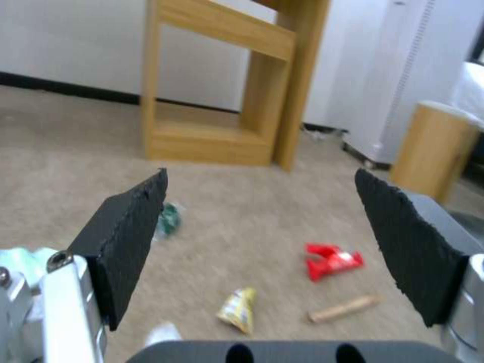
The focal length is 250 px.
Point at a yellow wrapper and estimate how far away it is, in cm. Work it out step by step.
Location: (238, 310)
Opposite edges: (233, 325), (253, 289)
Size in pixels = √((253 − 233)² + (325 − 289)²) = 41 px
Real size ≈ 8.3 cm
Distance from the camera = focal length × real size ÷ size in pixels = 250 × 8.3 ÷ 41 = 50.6 cm
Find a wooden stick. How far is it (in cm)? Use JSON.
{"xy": [343, 308], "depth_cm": 59.5}
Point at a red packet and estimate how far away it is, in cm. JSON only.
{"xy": [333, 259], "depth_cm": 69.1}
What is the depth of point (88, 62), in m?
1.290
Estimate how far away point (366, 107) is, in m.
1.649
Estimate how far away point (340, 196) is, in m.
1.154
